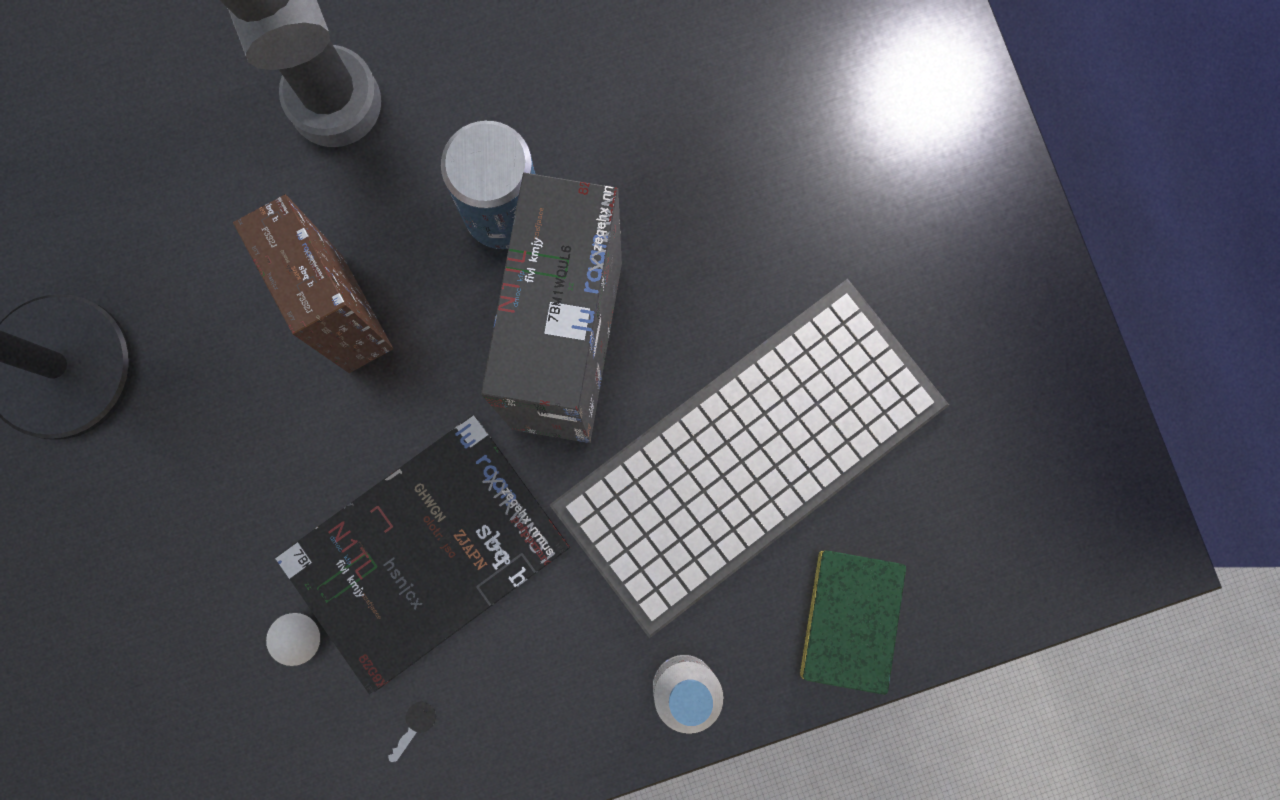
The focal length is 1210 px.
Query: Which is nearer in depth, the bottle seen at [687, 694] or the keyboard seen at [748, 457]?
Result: bottle
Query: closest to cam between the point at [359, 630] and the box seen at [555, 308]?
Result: box seen at [555, 308]
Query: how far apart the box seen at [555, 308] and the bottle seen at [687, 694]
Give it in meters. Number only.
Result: 0.278
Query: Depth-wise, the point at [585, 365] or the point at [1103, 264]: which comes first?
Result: point at [585, 365]
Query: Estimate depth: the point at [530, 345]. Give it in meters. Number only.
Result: 0.782
